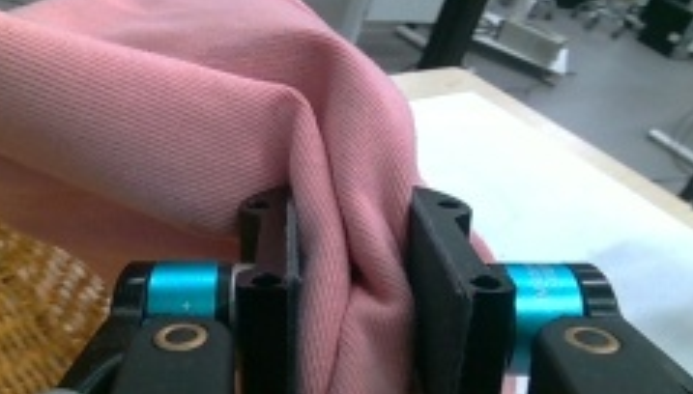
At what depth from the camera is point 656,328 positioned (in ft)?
1.698

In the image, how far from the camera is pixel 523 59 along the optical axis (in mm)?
3207

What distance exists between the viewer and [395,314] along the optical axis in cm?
9.5

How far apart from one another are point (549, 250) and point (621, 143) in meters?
2.439

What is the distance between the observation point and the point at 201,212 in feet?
0.357

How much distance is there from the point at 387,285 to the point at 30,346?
26.9 cm

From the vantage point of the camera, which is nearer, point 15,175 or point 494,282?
point 494,282

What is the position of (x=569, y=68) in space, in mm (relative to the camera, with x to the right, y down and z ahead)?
(1164, -674, 3467)

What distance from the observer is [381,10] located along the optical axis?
241.6 cm

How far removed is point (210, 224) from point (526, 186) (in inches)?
22.89

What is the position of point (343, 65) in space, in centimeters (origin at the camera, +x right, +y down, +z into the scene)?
(-0.1, -2.4, 11.9)

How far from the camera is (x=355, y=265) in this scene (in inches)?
3.98

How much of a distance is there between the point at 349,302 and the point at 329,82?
1.77 inches

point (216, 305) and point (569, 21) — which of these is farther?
point (569, 21)

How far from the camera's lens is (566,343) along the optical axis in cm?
7.4

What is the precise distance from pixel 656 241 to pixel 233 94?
63.4 cm

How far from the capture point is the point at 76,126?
97 millimetres

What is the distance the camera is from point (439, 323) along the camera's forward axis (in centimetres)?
8.7

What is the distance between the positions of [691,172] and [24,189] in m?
3.031

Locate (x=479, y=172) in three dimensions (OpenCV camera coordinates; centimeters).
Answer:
(13.2, -2.4, 65.0)

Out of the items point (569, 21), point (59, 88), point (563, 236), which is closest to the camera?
point (59, 88)

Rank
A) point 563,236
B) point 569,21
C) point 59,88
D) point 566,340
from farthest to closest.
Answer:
point 569,21, point 563,236, point 59,88, point 566,340

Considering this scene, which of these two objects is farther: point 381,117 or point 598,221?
point 598,221
